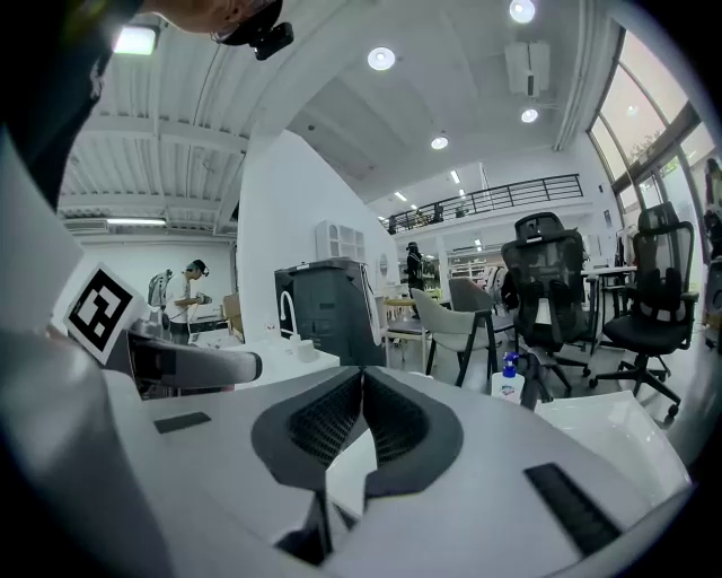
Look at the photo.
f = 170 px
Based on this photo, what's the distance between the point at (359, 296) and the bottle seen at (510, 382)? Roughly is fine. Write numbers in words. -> One hundred twelve centimetres
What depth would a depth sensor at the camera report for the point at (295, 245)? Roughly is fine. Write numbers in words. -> Two hundred thirty centimetres
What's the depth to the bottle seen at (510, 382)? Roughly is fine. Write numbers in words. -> Twenty-seven centimetres
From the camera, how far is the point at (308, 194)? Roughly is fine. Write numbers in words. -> Two hundred sixty centimetres
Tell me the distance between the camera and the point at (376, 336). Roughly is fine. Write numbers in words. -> One hundred forty-eight centimetres
